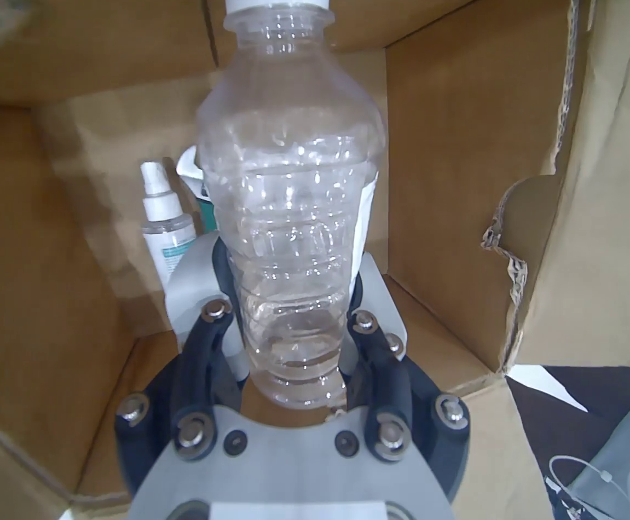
Query: How far do you reckon the spot at pixel column 498, row 207 is from the spot at pixel column 452, row 195? I need it in centimetres. Answer in JSON.
Result: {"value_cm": 3.9}
Query: Is the box near column 445, row 159 further back in the scene than the spot at pixel column 498, row 207? Answer in JSON.
Result: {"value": true}
Query: Find the distance between the spot at pixel column 51, row 331 and the box near column 445, row 159. I need it in centimetres. Answer in JSON.
Result: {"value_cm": 32.7}
Query: Depth check: which is nearer the camera, the spot at pixel column 264, row 9 or the spot at pixel column 108, row 200? Answer in JSON.
Result: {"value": "spot at pixel column 264, row 9"}
